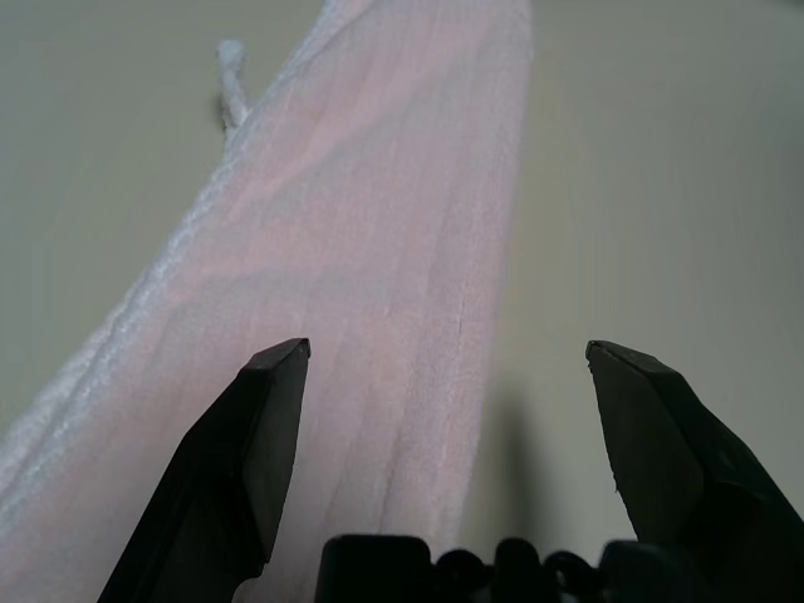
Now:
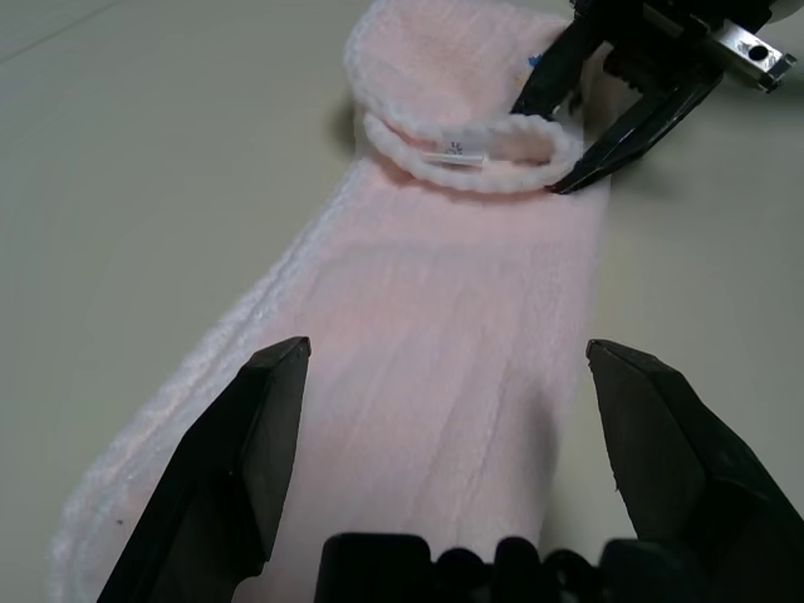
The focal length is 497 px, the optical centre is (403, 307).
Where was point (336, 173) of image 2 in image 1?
[210, 161]
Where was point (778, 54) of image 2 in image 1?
moved
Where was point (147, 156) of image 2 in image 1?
out of view
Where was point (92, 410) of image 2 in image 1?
out of view
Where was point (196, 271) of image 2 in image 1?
[34, 301]
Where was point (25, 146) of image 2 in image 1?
out of view
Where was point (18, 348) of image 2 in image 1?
out of view
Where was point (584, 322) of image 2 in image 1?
[497, 333]
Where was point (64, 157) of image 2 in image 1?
out of view
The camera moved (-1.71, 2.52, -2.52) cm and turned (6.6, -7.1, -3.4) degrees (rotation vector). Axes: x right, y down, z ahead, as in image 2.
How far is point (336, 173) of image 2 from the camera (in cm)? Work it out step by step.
In image 1: (210, 161)
Lens distortion: small
With the camera's turn undone = (210, 161) rotated by (-6.6, 7.1, 3.4) degrees = (289, 217)
Disparity in x = 289 - 336 = -47 px
Pixels from centre = 289 - 403 = -114 px
Depth = (focal length * move right - pixels from centre * move ahead) / disparity = (497 * (-1.71) - (-114) * (-2.52)) / (-47) = (-849.87 - 287.28) / (-47) = -1137.15 / (-47) = 24.2 cm
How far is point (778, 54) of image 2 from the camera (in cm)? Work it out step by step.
In image 1: it moved, so can't triangulate
Estimated depth ≈ 19.0 cm
